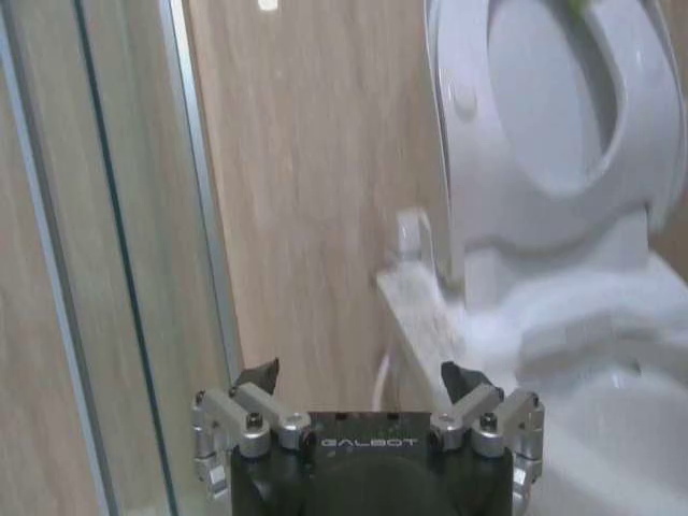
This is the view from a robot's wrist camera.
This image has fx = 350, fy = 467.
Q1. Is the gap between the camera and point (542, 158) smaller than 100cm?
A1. Yep

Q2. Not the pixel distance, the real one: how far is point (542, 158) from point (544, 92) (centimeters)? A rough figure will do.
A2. 9cm

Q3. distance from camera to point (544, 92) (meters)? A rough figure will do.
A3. 0.58m

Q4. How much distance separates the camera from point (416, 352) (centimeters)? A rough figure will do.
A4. 44cm

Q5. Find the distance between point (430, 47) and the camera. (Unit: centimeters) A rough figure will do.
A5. 54cm

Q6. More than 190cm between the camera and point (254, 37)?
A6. Nope

